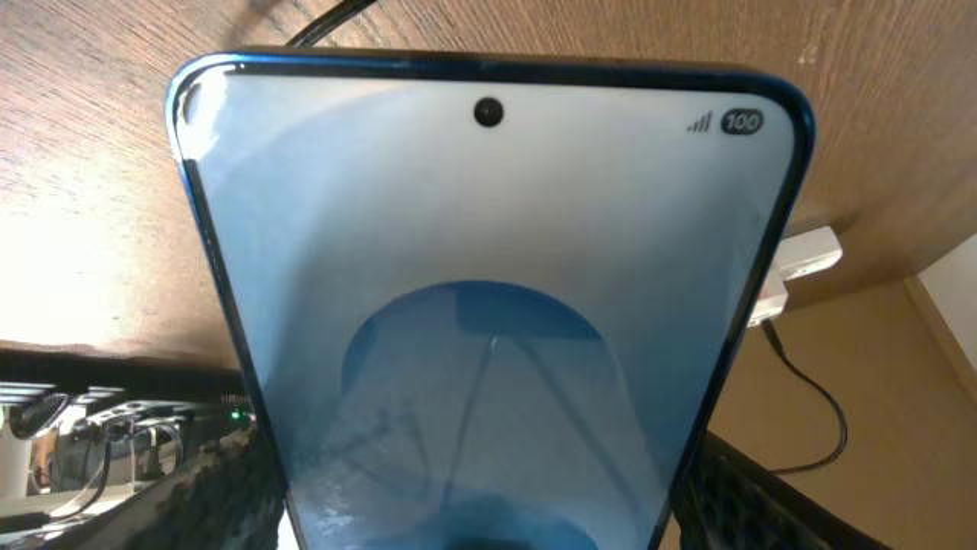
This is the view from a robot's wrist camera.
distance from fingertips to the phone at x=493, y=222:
5.1 centimeters
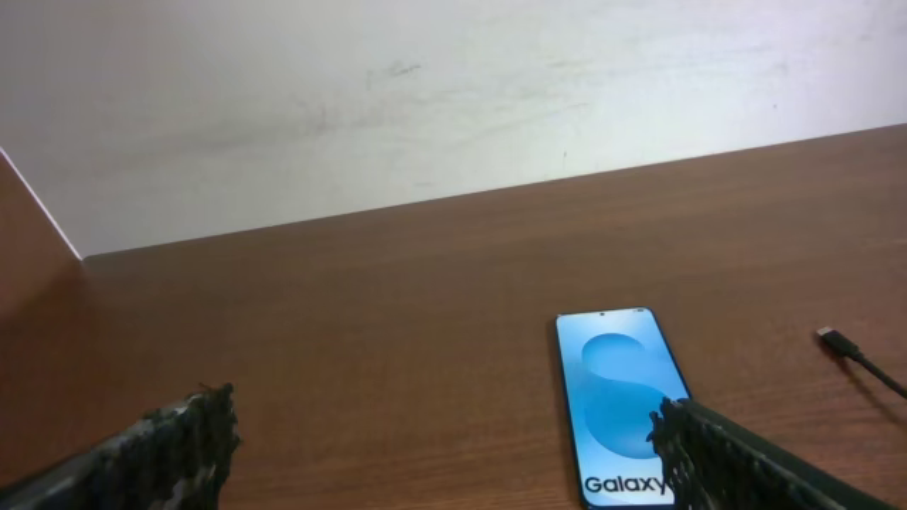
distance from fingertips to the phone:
24.9 centimeters
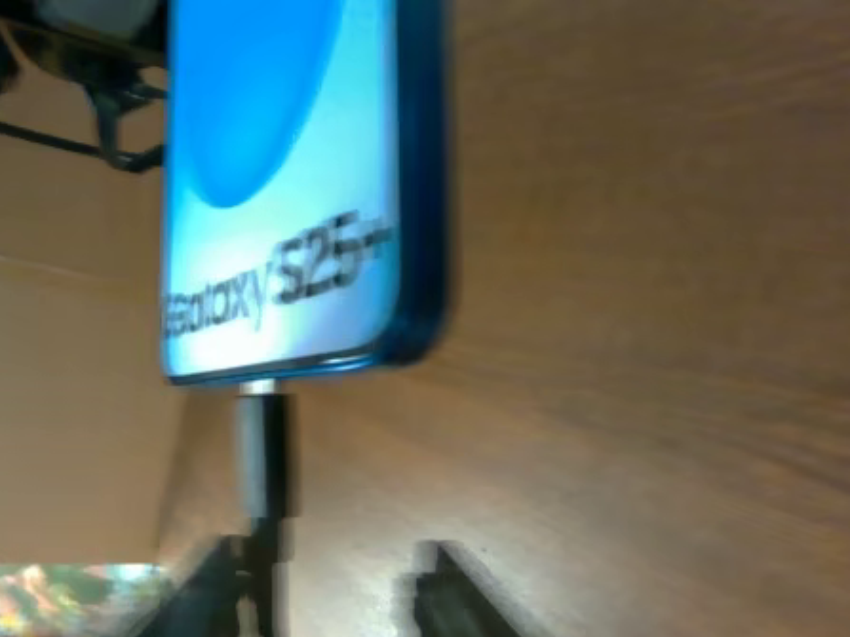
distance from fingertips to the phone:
6.0 centimeters
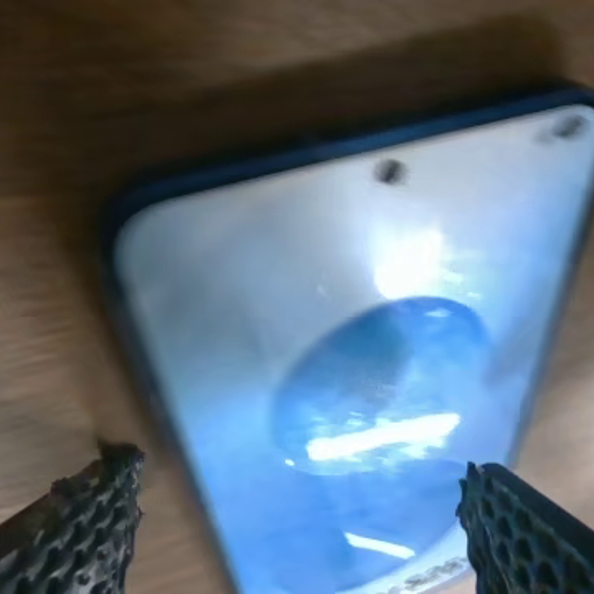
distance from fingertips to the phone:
4.2 centimeters
